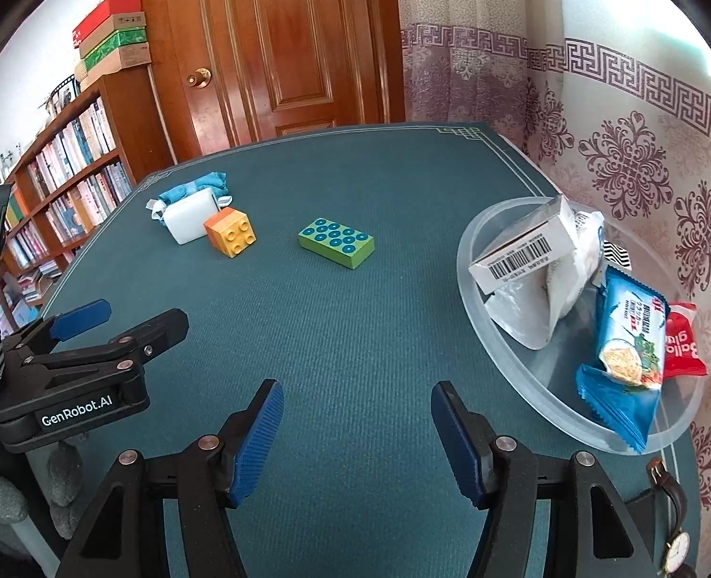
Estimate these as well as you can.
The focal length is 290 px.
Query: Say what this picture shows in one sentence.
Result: A gripper's view of a dark table with toy bricks and a clear bowl of packaged items, in a room with a bookcase, a wooden door and curtains.
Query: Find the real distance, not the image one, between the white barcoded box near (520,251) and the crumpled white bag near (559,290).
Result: 4.0 cm
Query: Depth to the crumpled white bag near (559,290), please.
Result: 14.1 cm
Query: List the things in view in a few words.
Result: Table, grippers, toy bricks, bowl, packets, white box, watch, bookcase, books, door, curtains
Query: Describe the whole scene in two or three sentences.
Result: A dark green-blue table holds a few small objects, including orange and green toy bricks, and a clear round bowl filled with packets and a white box. Black gripper jaws with blue pads reach in from the bottom, and another black gripper labelled GenRobot.AI is at the left. Behind the table are a wooden door, a bookcase full of books and patterned curtains.
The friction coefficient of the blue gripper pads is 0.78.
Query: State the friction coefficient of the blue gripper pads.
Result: 0.78
